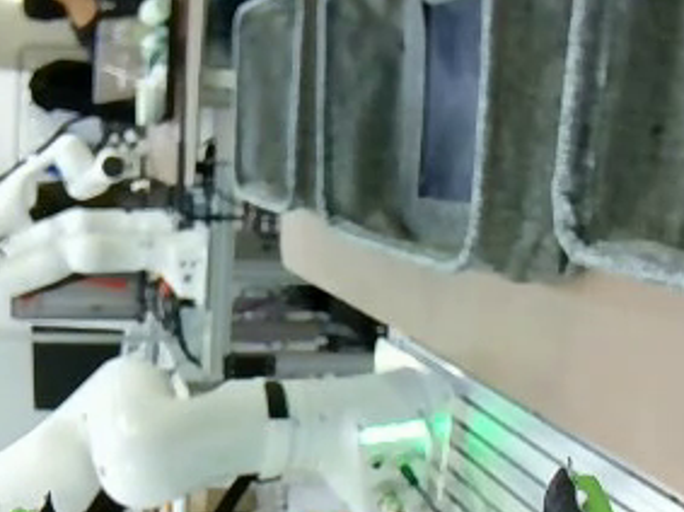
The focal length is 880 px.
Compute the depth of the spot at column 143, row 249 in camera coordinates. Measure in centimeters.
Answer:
260.9 centimeters
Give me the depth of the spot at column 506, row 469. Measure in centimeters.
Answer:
85.1 centimeters
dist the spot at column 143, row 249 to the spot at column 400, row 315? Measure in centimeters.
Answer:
194.3 centimeters
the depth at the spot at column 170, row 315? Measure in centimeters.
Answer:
287.6 centimeters
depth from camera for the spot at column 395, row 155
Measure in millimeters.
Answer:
741 millimeters
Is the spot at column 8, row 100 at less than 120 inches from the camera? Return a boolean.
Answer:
false
